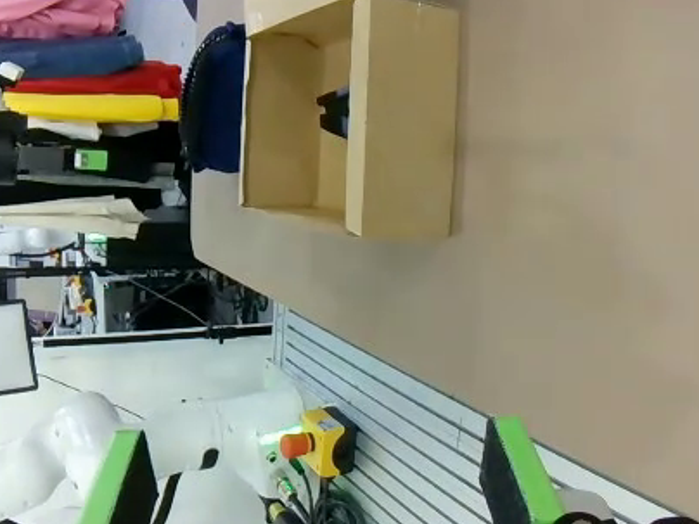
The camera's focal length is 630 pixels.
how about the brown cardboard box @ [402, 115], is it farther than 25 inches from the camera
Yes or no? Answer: No.
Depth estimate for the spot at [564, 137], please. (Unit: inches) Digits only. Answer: 15.2
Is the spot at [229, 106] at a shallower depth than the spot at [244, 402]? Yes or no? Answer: Yes.
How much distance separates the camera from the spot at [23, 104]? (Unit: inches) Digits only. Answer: 65.1
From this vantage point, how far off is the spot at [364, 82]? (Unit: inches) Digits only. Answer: 17.0
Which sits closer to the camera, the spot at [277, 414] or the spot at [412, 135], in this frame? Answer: spot at [412, 135]
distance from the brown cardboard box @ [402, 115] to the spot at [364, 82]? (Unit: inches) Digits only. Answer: 1.5
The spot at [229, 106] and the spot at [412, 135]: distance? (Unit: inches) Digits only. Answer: 15.1
